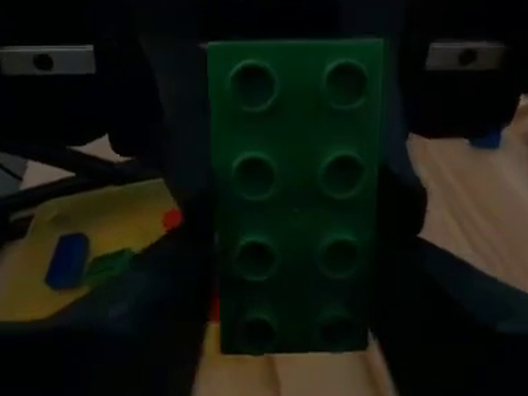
Q1. Measure the green block for me, longest side. Answer in centimetres.
A1. approx. 6.5 centimetres

Q2. Check whether the width of the green block is under 1.4 centimetres. Write 1 for yes and 0 for no.
A2. 0

